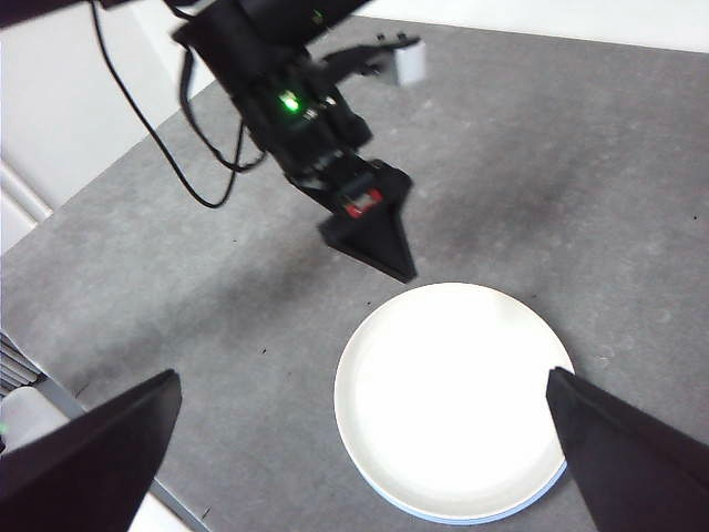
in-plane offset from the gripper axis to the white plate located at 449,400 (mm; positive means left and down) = -76, 201
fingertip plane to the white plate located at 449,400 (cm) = 26.5
